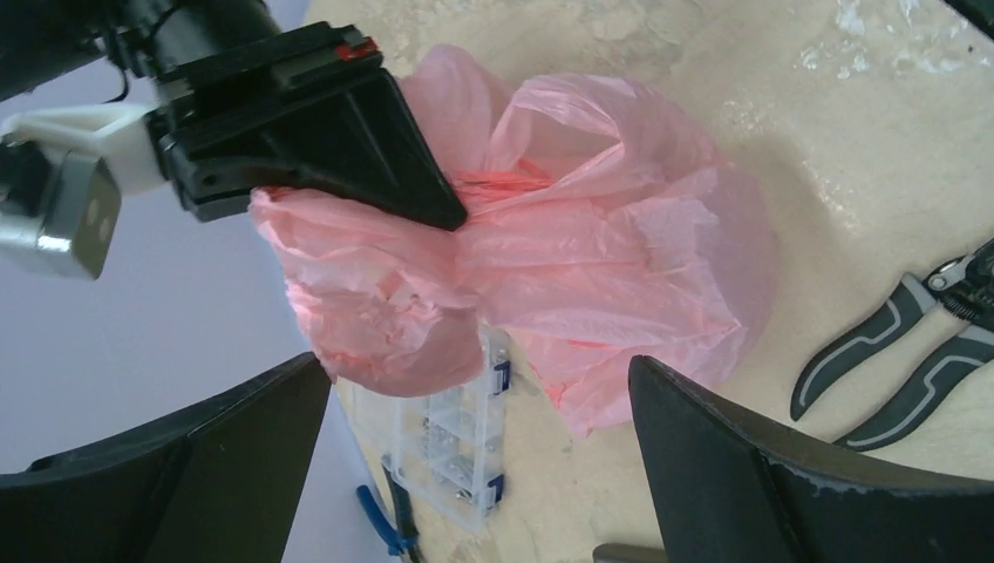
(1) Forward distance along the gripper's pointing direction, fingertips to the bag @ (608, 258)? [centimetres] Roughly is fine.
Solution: 9 cm
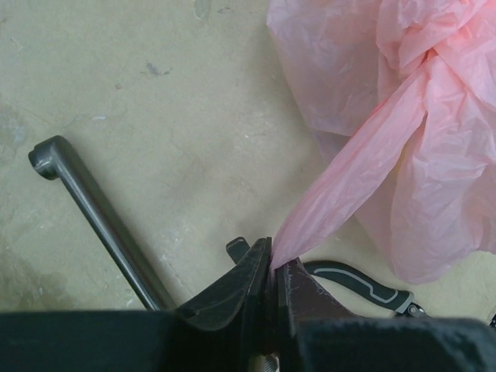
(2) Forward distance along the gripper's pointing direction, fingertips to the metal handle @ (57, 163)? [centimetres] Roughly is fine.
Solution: 8 cm
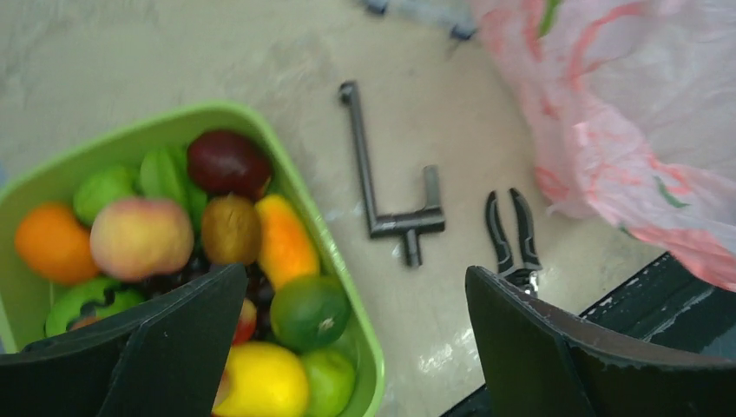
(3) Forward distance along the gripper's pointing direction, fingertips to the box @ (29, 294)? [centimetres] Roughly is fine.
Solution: 9 cm
